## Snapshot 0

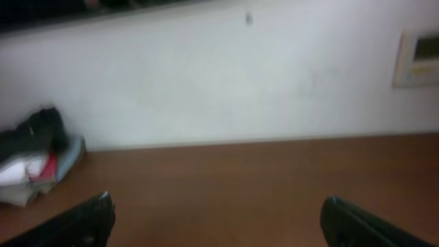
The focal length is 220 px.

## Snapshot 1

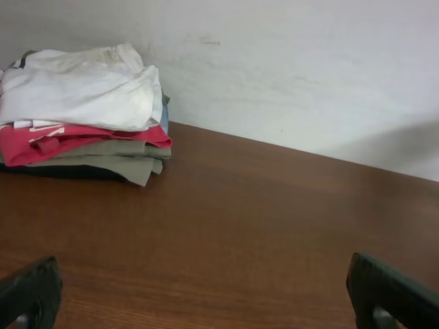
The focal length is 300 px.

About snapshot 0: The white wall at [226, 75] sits 0.612 metres from the camera.
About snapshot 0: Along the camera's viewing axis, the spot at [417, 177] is 0.426 metres out.
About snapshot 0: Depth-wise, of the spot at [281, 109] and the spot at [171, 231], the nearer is the spot at [171, 231].
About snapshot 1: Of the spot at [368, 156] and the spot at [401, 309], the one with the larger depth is the spot at [368, 156].
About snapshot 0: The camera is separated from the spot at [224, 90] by 0.630 metres.
